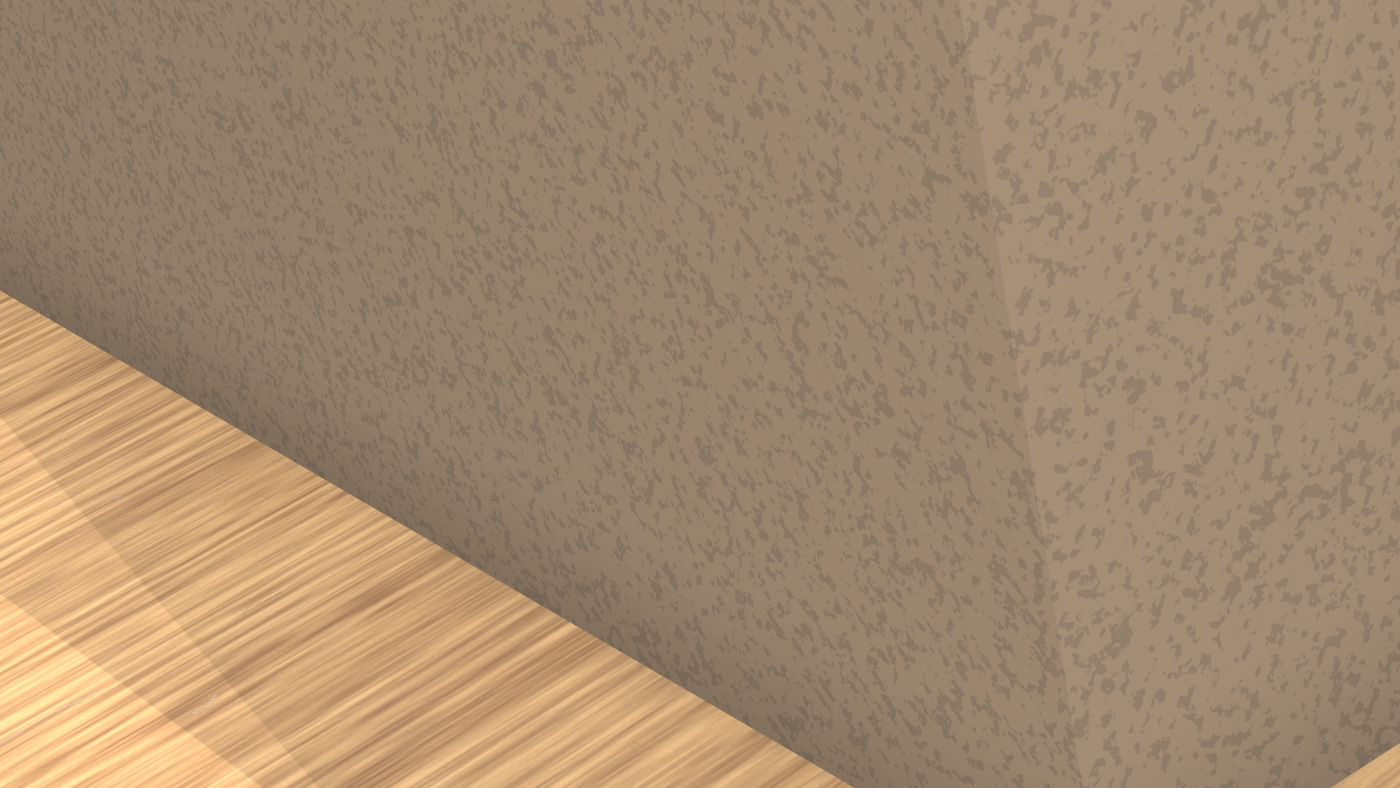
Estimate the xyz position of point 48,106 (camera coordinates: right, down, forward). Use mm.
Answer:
(-162, -72, 848)

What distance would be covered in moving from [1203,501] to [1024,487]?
0.130 ft

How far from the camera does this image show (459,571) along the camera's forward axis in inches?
29.72

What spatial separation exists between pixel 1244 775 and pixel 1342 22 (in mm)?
136

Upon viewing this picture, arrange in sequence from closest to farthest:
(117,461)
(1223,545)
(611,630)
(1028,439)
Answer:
(1028,439) → (1223,545) → (611,630) → (117,461)

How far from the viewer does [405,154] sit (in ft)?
2.27

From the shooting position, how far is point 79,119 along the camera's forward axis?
83.4 cm

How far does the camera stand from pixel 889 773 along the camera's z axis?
635mm

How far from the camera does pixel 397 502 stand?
30.39 inches

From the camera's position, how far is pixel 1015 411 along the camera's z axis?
0.55m

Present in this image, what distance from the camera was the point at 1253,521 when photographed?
0.59m

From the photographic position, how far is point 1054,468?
55.6 cm

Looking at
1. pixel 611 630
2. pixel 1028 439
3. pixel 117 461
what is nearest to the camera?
pixel 1028 439

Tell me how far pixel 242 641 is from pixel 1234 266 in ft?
0.89

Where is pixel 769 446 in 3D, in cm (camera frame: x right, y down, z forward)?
(1.3, 1.0, 62.1)

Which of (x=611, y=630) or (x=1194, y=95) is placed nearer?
(x=1194, y=95)

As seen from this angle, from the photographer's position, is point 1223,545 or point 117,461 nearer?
point 1223,545

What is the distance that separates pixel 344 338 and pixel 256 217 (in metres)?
0.04

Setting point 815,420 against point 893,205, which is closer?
point 893,205

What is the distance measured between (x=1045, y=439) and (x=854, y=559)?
0.230ft

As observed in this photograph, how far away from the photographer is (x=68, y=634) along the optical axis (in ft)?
2.50

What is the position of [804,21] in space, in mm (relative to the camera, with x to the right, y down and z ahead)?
(17, -60, 553)
